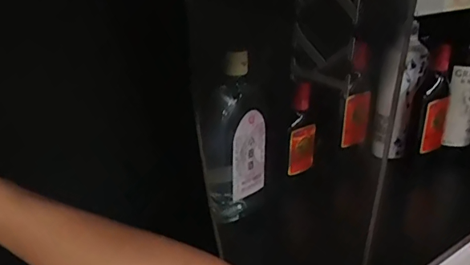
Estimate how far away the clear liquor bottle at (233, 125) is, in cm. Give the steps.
Opposite edges: (237, 50), (234, 221)
True size ≈ 22.2 cm
Apparent size = √((237 − 234)² + (221 − 50)²) = 171 px
Focal length ≈ 480 px
Depth = focal length × true size ÷ apparent size = 480 × 22.2 ÷ 171 = 62.3 cm
